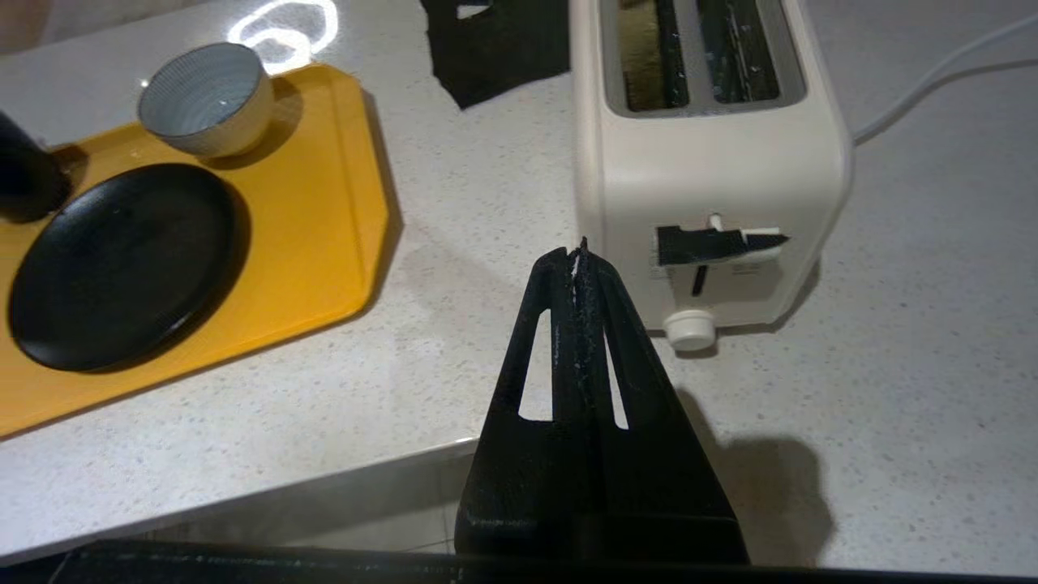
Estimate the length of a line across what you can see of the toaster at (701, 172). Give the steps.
True size ≈ 12.3 cm
Edge pixels: (576, 177), (850, 167)
Size in pixels = √((850 − 576)² + (177 − 167)²) = 274 px
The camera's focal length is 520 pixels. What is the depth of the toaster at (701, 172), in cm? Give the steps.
Distance from the camera = focal length × true size / size in pixels = 520 × 12.3 / 274 = 23.3 cm
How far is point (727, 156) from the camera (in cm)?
23.6
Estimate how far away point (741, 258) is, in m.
0.24
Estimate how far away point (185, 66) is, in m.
0.49
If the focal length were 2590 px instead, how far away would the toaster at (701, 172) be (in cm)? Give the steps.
Distance from the camera = focal length × true size / size in pixels = 2590 × 12.3 / 274 = 116.3 cm
